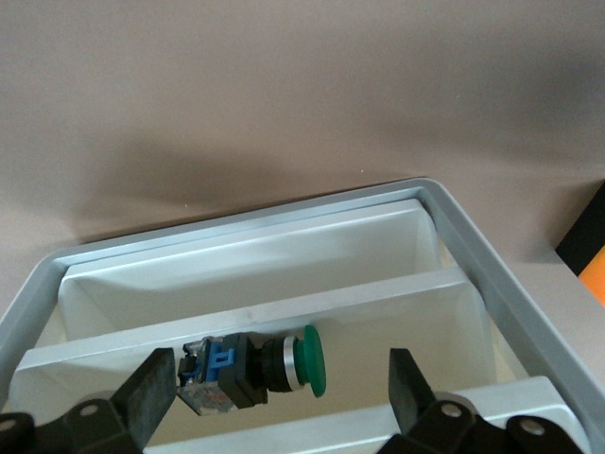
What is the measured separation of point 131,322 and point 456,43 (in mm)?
294

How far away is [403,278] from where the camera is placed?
8.13 inches

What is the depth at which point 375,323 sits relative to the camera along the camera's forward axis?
8.20 inches

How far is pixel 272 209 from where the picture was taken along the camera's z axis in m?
0.258

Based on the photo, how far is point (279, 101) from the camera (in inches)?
8.55

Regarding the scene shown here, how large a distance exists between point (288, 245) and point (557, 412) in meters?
0.170

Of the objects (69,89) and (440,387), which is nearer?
(69,89)

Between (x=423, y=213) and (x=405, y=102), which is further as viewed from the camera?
(x=423, y=213)

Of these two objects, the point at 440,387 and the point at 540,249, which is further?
the point at 540,249

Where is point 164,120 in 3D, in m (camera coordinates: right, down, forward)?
(-0.084, -0.066, 0.218)

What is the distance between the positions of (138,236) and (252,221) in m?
0.083

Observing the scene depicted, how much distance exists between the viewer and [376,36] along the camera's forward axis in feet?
0.651

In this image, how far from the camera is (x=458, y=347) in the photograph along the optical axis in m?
0.219

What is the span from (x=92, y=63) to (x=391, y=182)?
19.7 centimetres

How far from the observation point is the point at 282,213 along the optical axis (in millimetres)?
253

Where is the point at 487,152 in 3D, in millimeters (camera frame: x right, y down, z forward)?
(126, -54, 253)

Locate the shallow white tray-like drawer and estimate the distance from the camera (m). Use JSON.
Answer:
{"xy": [284, 284], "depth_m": 0.277}

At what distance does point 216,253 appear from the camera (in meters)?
0.253
